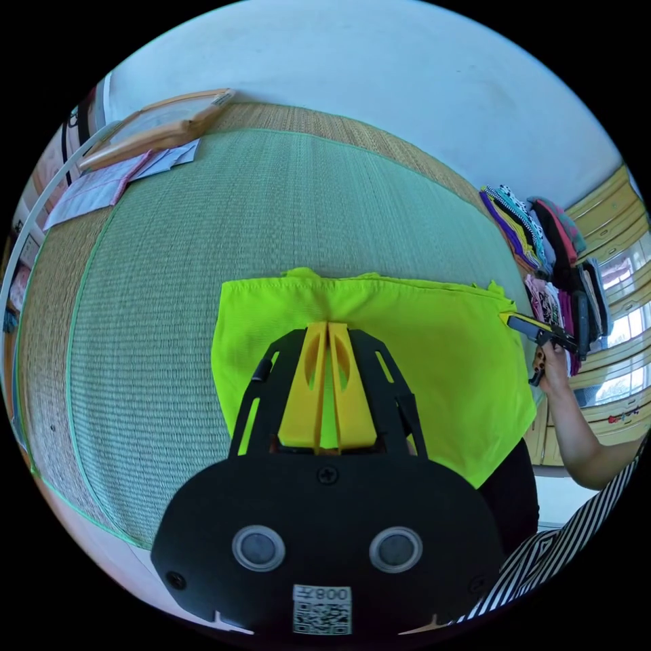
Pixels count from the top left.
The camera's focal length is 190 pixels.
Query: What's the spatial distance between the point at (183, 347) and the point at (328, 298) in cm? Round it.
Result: Roughly 19 centimeters
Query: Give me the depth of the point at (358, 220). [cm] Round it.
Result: Roughly 31 centimeters
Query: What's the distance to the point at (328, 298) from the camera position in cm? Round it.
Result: Roughly 22 centimeters
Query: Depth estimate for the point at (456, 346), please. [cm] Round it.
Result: Roughly 28 centimeters
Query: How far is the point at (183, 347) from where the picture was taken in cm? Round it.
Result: Roughly 19 centimeters
